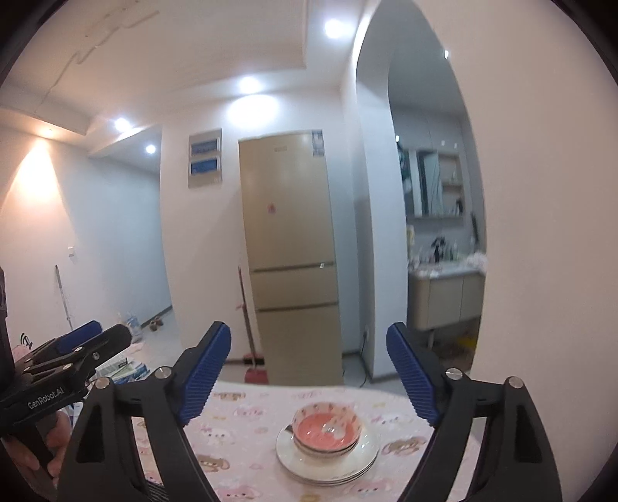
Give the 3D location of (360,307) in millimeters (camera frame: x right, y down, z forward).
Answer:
(436, 396, 1939)

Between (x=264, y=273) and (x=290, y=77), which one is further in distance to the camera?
(x=290, y=77)

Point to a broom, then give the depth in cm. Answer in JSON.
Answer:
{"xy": [248, 328], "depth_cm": 168.0}

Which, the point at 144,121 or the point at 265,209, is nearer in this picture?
the point at 265,209

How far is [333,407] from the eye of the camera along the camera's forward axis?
1.306ft

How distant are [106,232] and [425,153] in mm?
3681

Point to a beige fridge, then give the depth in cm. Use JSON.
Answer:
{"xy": [289, 251], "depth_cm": 138.5}

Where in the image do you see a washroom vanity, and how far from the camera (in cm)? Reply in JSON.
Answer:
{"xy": [444, 297], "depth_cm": 151.6}

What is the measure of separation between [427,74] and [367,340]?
2183mm

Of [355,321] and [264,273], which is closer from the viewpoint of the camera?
[264,273]

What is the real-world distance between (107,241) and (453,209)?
12.793 ft

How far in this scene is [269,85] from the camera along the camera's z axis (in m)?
1.630

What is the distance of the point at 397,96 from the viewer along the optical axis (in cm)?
166.1

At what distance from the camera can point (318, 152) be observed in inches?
51.98

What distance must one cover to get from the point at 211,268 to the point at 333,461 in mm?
1820

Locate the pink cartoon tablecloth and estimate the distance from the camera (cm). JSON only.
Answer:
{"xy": [240, 424], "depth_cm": 46.9}

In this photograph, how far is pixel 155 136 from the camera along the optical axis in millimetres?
1948

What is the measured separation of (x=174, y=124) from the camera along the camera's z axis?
5.654 ft

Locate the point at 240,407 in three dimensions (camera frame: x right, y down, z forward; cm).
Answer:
(-18.6, 40.3, 53.8)

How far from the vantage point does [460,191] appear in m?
1.851

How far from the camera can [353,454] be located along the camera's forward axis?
1.164 ft
